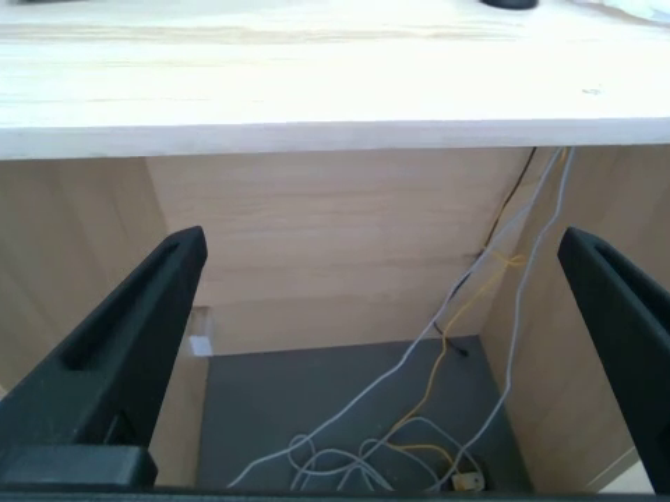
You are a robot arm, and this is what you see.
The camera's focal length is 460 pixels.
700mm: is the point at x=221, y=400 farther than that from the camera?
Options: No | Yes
Yes
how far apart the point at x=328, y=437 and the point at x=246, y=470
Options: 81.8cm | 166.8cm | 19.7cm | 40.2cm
19.7cm
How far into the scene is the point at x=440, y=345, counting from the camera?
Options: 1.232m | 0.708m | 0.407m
1.232m
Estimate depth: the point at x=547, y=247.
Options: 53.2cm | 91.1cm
91.1cm
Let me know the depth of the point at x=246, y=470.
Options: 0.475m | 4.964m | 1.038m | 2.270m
1.038m
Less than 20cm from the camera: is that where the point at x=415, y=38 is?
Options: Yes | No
No
